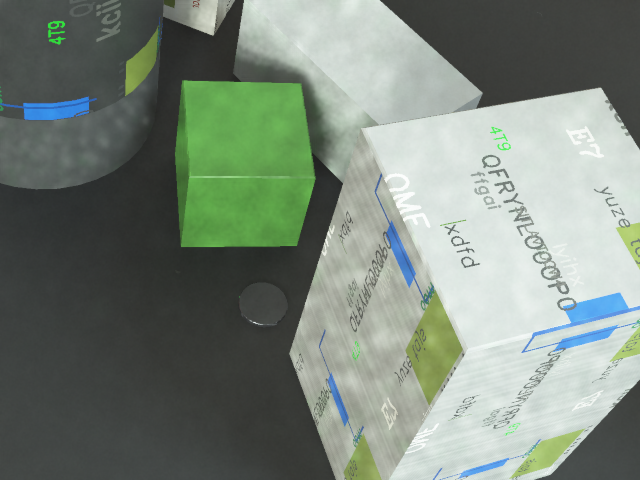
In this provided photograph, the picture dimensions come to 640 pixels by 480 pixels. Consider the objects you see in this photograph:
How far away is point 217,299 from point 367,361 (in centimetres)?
9.7

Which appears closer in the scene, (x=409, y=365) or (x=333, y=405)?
(x=409, y=365)

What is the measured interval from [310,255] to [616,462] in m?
0.133

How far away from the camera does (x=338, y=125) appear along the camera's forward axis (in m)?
0.406

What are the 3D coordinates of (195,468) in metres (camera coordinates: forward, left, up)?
(0.347, 0.041, -0.075)

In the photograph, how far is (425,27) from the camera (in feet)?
1.582

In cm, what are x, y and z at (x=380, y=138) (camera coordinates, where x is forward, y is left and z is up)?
(27.2, -1.6, 2.6)

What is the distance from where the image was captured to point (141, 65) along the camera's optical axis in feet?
1.229

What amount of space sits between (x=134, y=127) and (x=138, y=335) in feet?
0.266

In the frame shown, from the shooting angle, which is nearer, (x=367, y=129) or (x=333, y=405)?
(x=367, y=129)

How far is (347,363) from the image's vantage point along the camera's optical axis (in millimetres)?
319

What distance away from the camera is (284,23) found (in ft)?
1.333

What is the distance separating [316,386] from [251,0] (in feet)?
0.507

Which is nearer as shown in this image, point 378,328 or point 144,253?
point 378,328

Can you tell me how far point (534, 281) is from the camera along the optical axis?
0.255m

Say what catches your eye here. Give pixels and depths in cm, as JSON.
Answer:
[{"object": "box", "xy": [476, 292], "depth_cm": 25.0}, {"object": "block", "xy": [347, 68], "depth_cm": 39.9}]

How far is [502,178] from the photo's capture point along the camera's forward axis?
27.2cm

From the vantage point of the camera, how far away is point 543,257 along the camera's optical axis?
10.22 inches
